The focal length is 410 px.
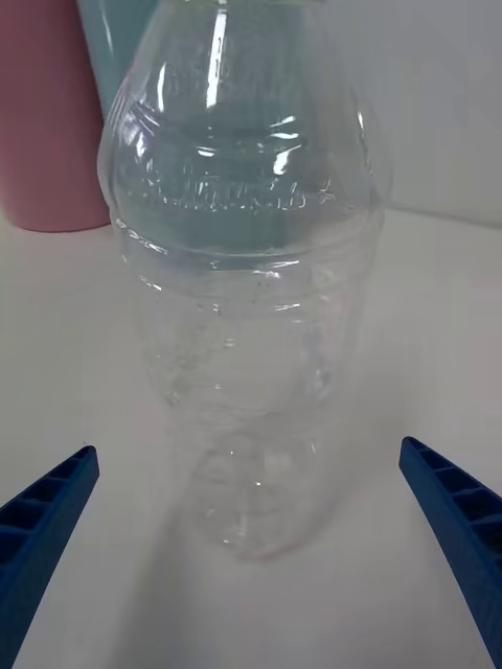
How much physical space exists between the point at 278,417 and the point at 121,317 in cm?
13.8

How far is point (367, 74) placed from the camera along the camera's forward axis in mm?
348

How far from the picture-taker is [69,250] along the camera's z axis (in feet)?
1.19

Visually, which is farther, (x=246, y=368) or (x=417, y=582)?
(x=246, y=368)

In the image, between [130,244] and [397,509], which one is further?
[130,244]

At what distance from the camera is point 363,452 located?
0.21m

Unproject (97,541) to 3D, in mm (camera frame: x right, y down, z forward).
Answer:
(-64, 88, 176)

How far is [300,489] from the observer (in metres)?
0.19

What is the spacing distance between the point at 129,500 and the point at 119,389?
0.233ft

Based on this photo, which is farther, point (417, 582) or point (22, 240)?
point (22, 240)

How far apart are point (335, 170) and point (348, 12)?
121 millimetres

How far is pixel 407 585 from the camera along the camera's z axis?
0.533 ft

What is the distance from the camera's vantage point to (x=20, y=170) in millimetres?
348

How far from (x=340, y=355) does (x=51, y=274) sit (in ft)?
0.79

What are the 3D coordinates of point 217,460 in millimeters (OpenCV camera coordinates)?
(-15, 61, 206)

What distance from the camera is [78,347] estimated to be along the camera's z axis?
0.881ft

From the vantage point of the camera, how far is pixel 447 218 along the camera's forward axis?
0.40 m

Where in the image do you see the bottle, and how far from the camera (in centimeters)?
(247, 302), 27.8 centimeters

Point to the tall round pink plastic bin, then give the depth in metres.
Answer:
[48,115], 0.324 metres
